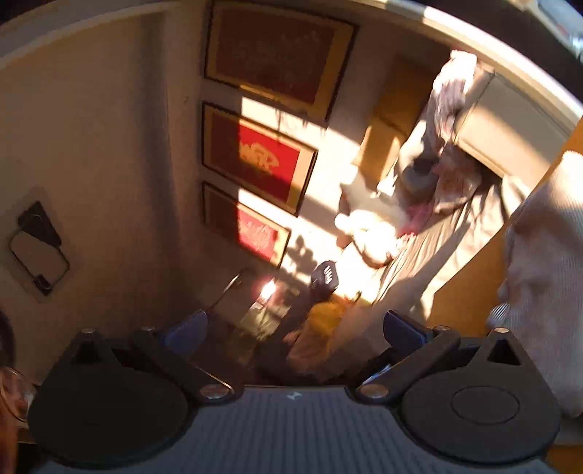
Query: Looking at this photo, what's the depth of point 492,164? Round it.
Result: Approximately 56 cm.
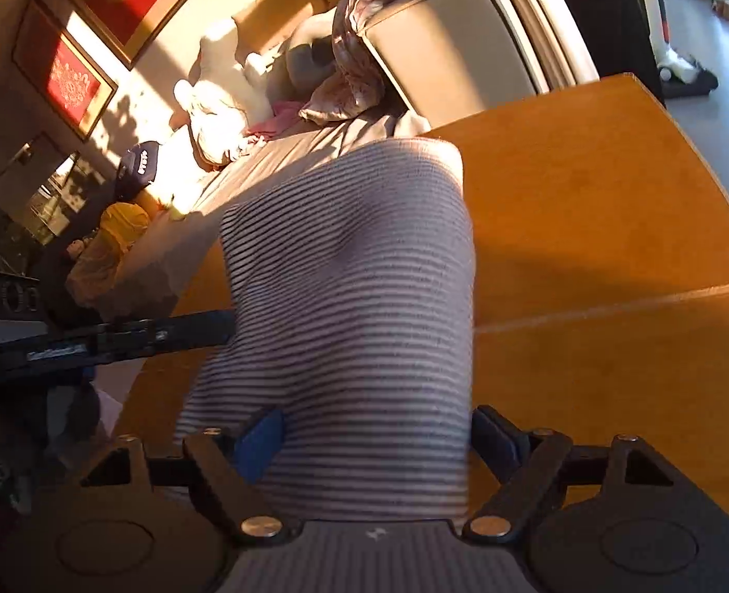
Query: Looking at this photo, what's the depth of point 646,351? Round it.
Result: Approximately 13 cm.
